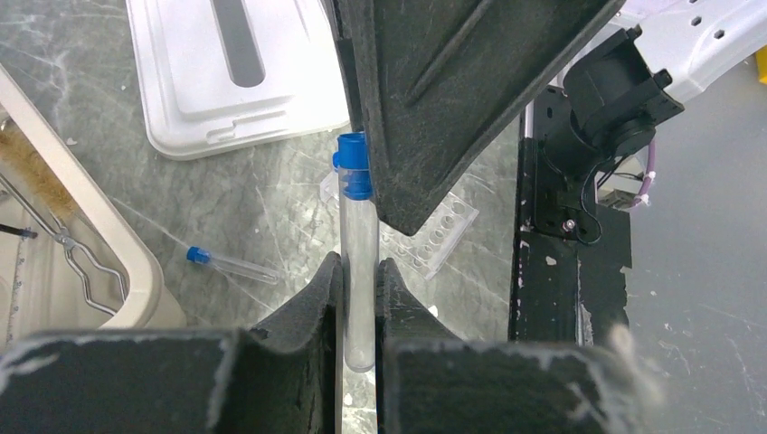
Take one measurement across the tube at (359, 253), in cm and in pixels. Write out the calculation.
True span ≈ 7.8 cm
Edges: (353, 133), (365, 370)
Span in the image = √((365 - 353)² + (370 - 133)²) = 237 px
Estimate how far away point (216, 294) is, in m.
0.341
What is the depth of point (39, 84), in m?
0.397
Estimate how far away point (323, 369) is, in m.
0.078
